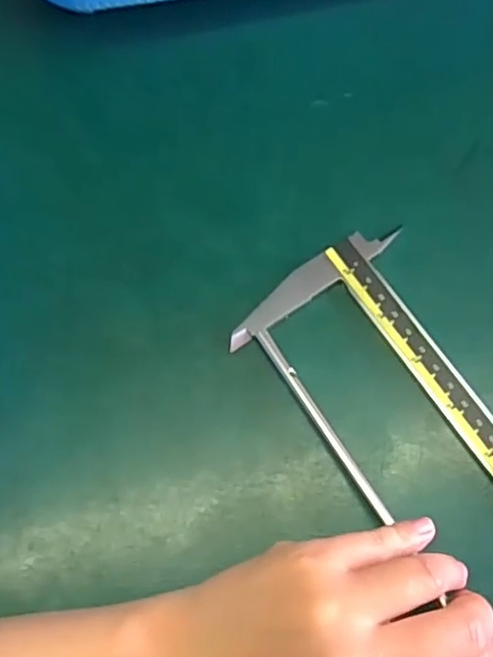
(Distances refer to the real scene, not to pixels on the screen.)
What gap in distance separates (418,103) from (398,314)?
0.361 feet

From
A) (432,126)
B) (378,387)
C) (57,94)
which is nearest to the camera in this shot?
(378,387)

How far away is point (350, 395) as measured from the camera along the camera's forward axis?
27.5 cm

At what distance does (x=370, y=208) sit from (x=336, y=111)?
56mm

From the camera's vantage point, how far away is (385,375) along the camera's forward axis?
27.5cm

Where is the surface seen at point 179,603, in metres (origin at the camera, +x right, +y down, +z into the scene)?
(-0.024, 0.097, 0.218)

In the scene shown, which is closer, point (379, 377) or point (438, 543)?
point (438, 543)

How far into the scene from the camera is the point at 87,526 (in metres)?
0.268

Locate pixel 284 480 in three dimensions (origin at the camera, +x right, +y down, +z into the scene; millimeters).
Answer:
(16, 65, 266)

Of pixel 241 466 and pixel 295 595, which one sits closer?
pixel 295 595

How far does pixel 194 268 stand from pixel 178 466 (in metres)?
0.091

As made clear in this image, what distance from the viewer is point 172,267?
30.8 centimetres

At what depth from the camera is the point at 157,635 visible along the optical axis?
0.209 metres

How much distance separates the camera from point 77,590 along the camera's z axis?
0.259 metres

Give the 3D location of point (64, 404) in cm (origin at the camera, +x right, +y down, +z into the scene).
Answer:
(-7.8, 3.5, 28.8)

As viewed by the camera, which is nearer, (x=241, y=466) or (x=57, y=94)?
(x=241, y=466)

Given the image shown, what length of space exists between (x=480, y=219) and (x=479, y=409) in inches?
3.62

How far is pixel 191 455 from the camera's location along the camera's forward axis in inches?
10.90

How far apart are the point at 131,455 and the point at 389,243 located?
0.490ft

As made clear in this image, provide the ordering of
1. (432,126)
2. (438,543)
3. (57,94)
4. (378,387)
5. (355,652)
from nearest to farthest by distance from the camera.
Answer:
1. (355,652)
2. (438,543)
3. (378,387)
4. (432,126)
5. (57,94)

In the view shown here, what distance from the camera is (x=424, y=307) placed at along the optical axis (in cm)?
28.5

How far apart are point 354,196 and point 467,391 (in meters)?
0.106

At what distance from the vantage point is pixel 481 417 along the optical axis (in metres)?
0.262
